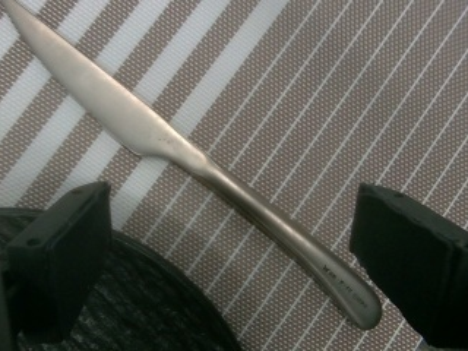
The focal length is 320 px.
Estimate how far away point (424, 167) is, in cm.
16.3
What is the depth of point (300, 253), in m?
0.153
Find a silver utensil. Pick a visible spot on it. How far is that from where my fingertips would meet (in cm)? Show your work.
Where the fingertips would meet: pixel (226, 194), depth: about 11.2 cm
Silver utensil: pixel (132, 122), depth: about 15.0 cm
Forward = object depth - fingertip depth = 15.0 - 11.2 = 3.8 cm
Right of the fingertips: about -4.1 cm
Down from the fingertips: about -3.2 cm
Distance = sqrt(forward^2 + right^2 + down^2) = sqrt(3.8^2 + (-4.1)^2 + (-3.2)^2) = 6.4 cm
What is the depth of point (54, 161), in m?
0.149
